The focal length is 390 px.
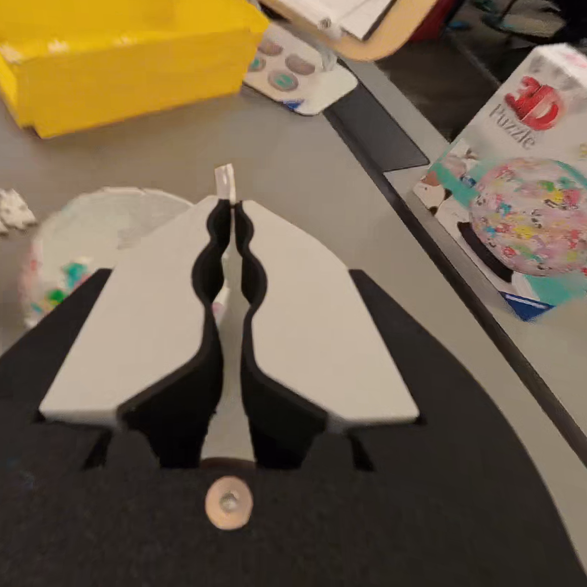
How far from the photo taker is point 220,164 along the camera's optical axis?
42.0 cm

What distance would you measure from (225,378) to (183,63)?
13.03 inches

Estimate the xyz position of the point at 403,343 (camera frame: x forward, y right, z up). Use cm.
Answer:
(8.3, 2.1, -0.9)

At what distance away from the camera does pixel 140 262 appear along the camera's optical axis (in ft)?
0.297

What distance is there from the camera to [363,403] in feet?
0.235

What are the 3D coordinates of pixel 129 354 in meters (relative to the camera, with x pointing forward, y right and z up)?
(0.071, -0.031, -0.011)

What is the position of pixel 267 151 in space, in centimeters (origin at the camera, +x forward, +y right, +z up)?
(45.5, -3.4, 17.6)

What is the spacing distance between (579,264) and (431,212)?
0.153 meters

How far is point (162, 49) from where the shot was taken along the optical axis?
34.3 cm

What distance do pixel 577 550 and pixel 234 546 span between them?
405mm

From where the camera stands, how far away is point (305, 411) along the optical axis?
0.070m

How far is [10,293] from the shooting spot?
278mm

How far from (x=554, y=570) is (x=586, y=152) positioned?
0.401m

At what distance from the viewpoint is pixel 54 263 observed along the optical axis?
0.190m

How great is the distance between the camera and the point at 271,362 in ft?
0.245

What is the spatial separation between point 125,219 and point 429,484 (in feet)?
0.673

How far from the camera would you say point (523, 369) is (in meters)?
0.426
